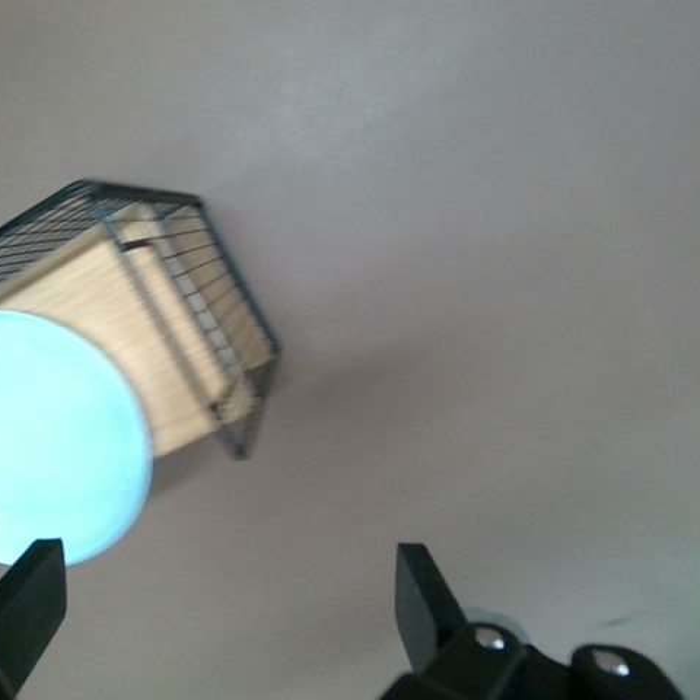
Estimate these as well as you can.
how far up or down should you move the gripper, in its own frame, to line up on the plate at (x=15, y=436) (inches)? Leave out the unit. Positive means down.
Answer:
1.0
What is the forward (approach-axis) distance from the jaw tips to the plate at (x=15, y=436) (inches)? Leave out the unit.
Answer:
8.8
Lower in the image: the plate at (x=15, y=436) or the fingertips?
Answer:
the fingertips
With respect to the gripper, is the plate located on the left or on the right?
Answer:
left
